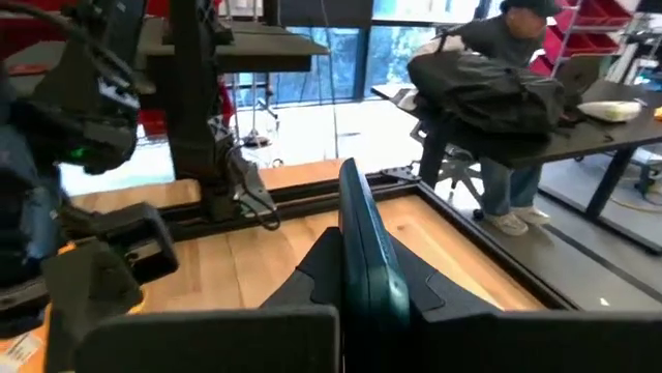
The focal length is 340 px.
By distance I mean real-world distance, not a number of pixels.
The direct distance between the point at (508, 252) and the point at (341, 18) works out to 11 feet.
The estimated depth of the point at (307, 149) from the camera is 9 feet.
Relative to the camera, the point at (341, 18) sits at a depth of 11 feet.
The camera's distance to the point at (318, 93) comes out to 12 feet.
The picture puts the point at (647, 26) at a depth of 8 feet.
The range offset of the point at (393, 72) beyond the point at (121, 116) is 11 feet.
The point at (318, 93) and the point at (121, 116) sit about 11 feet from each other.
